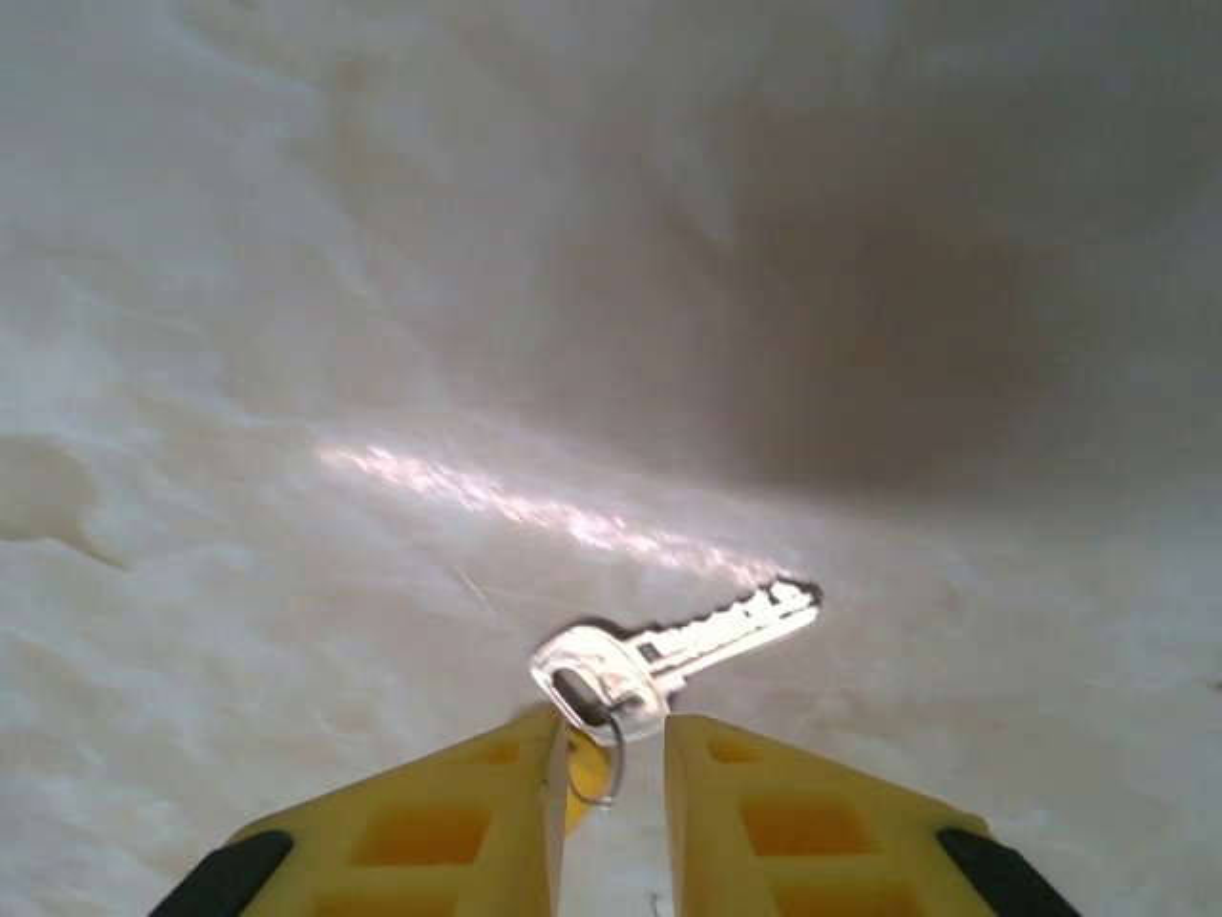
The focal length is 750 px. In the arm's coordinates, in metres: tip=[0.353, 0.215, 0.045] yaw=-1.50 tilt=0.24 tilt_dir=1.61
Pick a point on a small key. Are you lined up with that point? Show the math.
Small key: at (600, 677)
Spot straight below the gripper: (665, 588)
Error right in the picture ≈ -0.012 m
Error up in the picture ≈ -0.021 m
Picture right, in the arm's axes = (cos(yaw), sin(yaw)) = (cos(-1.50), sin(-1.50)) = (0.071, -0.997)
Picture up, in the arm's axes = (-sin(yaw), cos(yaw)) = (0.997, 0.071)
Move = error right · picture right + error up · picture up = -0.012 · (0.071, -0.997) + (-0.021) · (0.997, 0.071) = (-0.022, 0.010) m
Target = tip + move = (0.353, 0.215) + (-0.022, 0.010) = (0.331, 0.225) m
Distance to move = √((-0.022)² + 0.010²) = 0.024 m
Lined up (within 0.02 m)? 0.024 ≥ 0.02, so no
